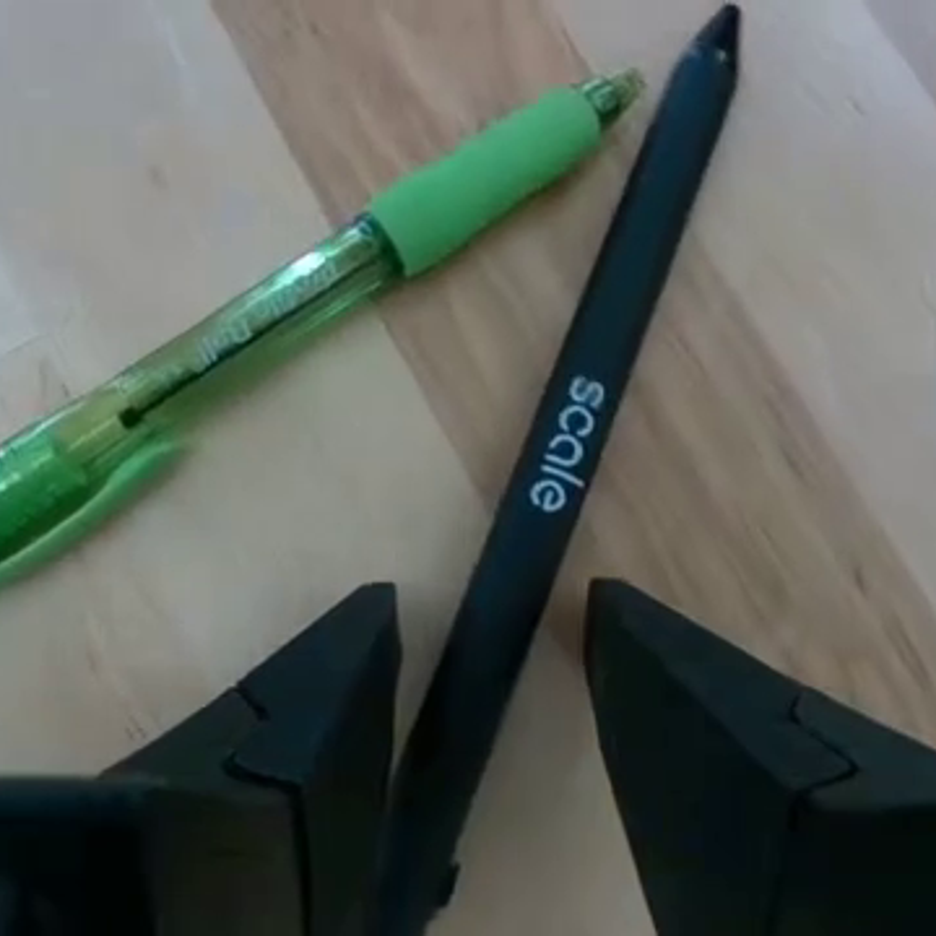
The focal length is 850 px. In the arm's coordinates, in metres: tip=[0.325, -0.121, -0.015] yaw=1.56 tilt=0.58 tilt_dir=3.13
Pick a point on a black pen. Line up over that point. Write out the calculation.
Black pen: at (568, 482)
Spot straight below the gripper: (497, 623)
Error right in the image ≈ 0.008 m
Error up in the image ≈ 0.016 m
Image right, in the arm's axes = (cos(yaw), sin(yaw)) = (cos(1.56), sin(1.56)) = (0.011, 1.000)
Image up, in the arm's axes = (-sin(yaw), cos(yaw)) = (-1.000, 0.011)
Move = error right × image right + error up × image up = 0.008 × (0.011, 1.000) + 0.016 × (-1.000, 0.011) = (-0.016, 0.008) m
Goal = tip + move = (0.325, -0.121) + (-0.016, 0.008) = (0.309, -0.113) m
Length of the move = √((-0.016)² + 0.008²) = 0.018 m
Lined up to begin with (within 0.02 m)? 0.018 < 0.02, so yes
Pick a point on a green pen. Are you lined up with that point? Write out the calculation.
Green pen: at (193, 352)
Spot straight below the gripper: (497, 623)
Error right in the image ≈ -0.038 m
Error up in the image ≈ 0.034 m
Image right, in the arm's axes = (cos(yaw), sin(yaw)) = (cos(1.56), sin(1.56)) = (0.011, 1.000)
Image up, in the arm's axes = (-sin(yaw), cos(yaw)) = (-1.000, 0.011)
Move = error right × image right + error up × image up = -0.038 × (0.011, 1.000) + 0.034 × (-1.000, 0.011) = (-0.034, -0.038) m
Goal = tip + move = (0.325, -0.121) + (-0.034, -0.038) = (0.291, -0.159) m
Length of the move = √((-0.034)² + (-0.038)²) = 0.051 m
Lined up (within 0.02 m)? 0.051 ≥ 0.02, so no
